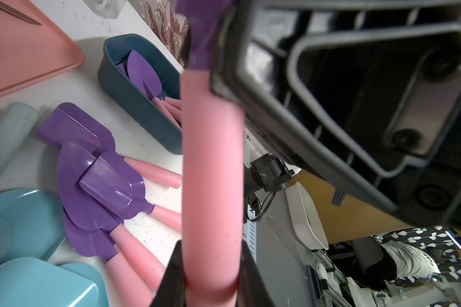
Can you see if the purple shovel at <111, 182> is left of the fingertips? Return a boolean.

True

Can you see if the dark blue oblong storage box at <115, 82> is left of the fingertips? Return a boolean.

True

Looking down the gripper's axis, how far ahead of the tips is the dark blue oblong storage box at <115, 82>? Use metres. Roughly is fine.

0.24 m

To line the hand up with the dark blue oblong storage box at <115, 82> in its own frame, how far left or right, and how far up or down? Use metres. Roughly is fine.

0.16 m left / 0.05 m up

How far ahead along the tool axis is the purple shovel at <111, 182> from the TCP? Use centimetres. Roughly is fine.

12 cm

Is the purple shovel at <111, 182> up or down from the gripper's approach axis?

Down

